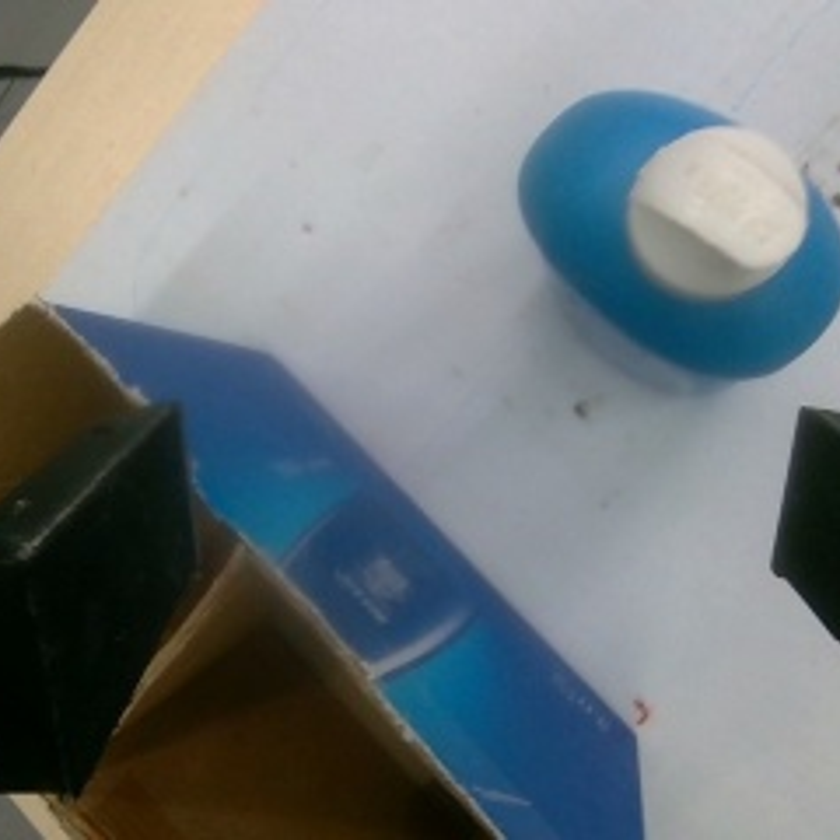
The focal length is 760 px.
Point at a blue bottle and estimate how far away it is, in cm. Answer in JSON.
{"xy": [684, 232], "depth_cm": 14.1}
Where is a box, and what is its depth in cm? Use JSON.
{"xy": [400, 673], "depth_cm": 20.8}
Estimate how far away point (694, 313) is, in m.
0.16
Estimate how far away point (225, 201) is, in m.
0.38
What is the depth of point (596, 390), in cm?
33.6
